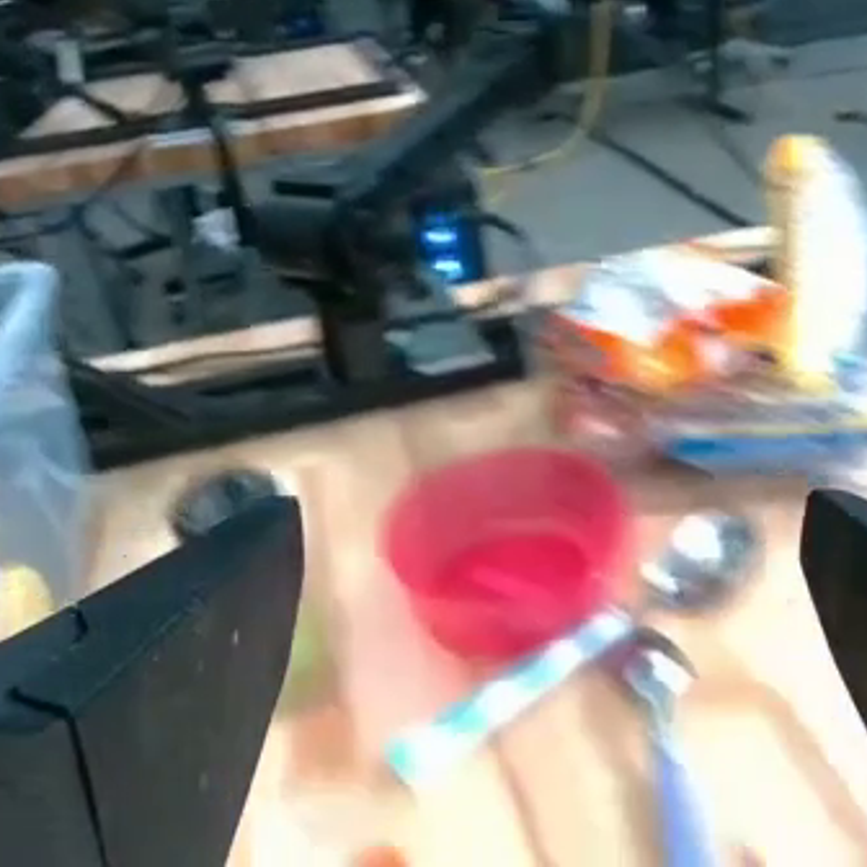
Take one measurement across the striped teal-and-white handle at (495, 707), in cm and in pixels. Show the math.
Real size: about 12.3 cm
Edge pixels: (394, 770), (634, 622)
Apparent size = sqrt((634 - 394)^2 + (770 - 622)^2) = 282 px
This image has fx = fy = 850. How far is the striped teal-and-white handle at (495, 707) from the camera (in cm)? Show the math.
Distance = focal length * real size / apparent size = 850 * 12.3 / 282 = 37.1 cm
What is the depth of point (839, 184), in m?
0.469
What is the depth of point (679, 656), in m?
0.367
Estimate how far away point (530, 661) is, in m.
0.369
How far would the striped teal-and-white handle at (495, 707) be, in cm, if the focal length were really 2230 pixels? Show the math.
Distance = focal length * real size / apparent size = 2230 * 12.3 / 282 = 97.3 cm
